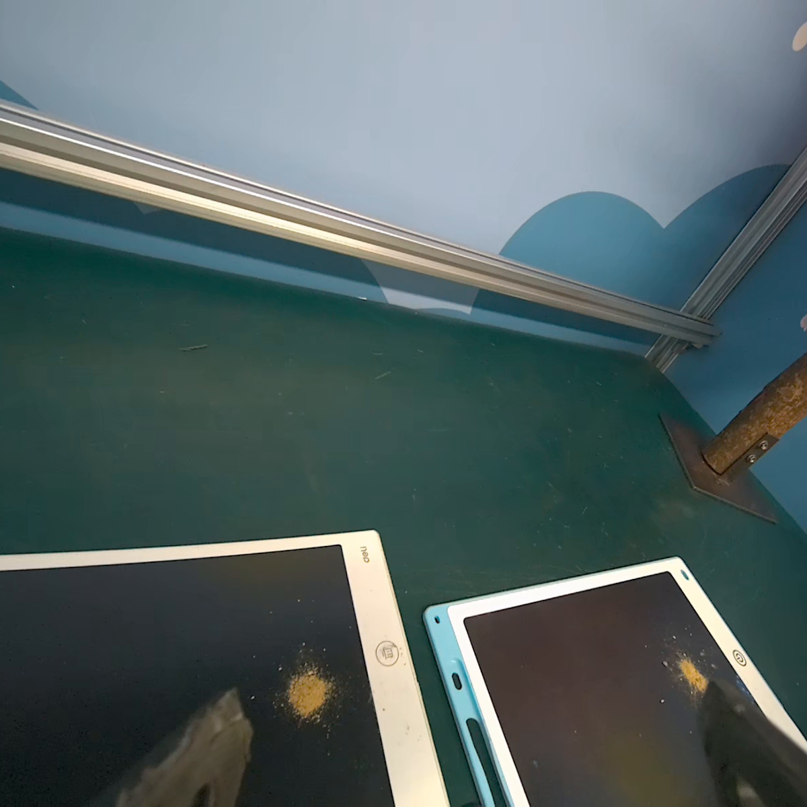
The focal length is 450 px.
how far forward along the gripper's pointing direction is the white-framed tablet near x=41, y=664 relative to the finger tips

6.4 centimeters

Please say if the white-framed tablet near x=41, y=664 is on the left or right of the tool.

left

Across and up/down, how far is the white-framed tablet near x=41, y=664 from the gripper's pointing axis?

left by 17.7 centimeters, then down by 7.3 centimeters

